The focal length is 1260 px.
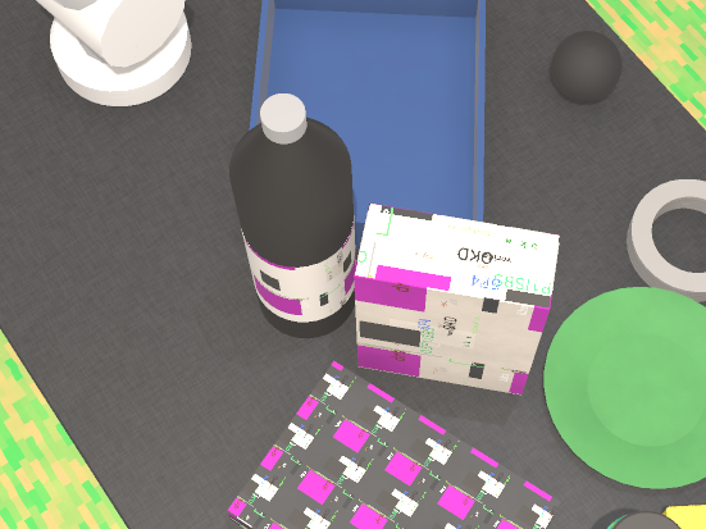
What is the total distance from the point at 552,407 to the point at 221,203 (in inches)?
13.99

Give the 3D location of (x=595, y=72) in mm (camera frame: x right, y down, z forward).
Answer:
(222, -177, 1142)

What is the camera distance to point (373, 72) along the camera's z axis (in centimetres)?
121.1

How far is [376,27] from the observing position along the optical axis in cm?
123.2

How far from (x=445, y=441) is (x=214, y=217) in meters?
0.302

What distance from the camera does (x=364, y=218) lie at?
1090mm

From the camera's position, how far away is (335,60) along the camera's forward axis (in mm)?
1217

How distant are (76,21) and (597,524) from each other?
2.026 feet

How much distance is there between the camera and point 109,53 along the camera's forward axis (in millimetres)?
1112

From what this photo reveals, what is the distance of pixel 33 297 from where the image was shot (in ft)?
3.695

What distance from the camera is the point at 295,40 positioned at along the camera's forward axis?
4.026 ft

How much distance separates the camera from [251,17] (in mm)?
1242

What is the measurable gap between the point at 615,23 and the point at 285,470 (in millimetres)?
1414

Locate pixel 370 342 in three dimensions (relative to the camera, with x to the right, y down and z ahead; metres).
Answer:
(0.015, 0.064, 1.031)

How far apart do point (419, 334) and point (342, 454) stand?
4.81 inches

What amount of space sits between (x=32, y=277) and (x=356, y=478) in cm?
34.8

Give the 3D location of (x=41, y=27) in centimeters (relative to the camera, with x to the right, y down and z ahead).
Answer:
(-30.1, -23.0, 124.1)

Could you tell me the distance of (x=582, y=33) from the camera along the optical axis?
1157mm
